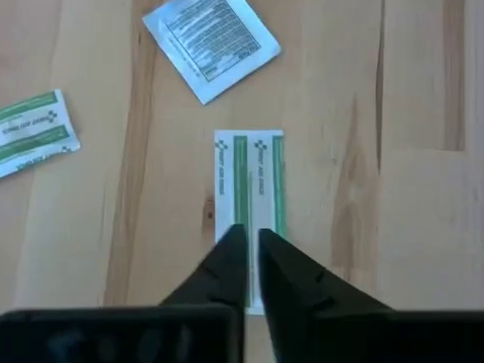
need to line the fingers up with the white packet at pixel [216, 40], which way, left or right? Reply in plain English. From the hand's current position, the white packet at pixel [216, 40] is to the left.
need to line the fingers up with the green strip at pixel [54, 134], which way, left or right? Reply in plain English. From the hand's current position, the green strip at pixel [54, 134] is to the left.
need to line the fingers up with the green-and-white adhesive bandage strip at pixel [18, 135], which way, left or right? Reply in plain English. From the hand's current position, the green-and-white adhesive bandage strip at pixel [18, 135] is to the left.
How far do you have to raise or lower the gripper, in its own frame, to point straight at the white packet at pixel [216, 40] (cm)? Reply in plain English. In the end effector frame, the vertical misalignment between the approach axis and the white packet at pixel [216, 40] is 6.8 centimetres up.
Tell me whether the green-and-white adhesive bandage strip at pixel [18, 135] is above or below the gripper axis in the wrist view, and how far. I need it in cm. Reply in plain English. The up/down move of the end effector in its own frame that lines it up with the green-and-white adhesive bandage strip at pixel [18, 135] is 2.2 centimetres up.
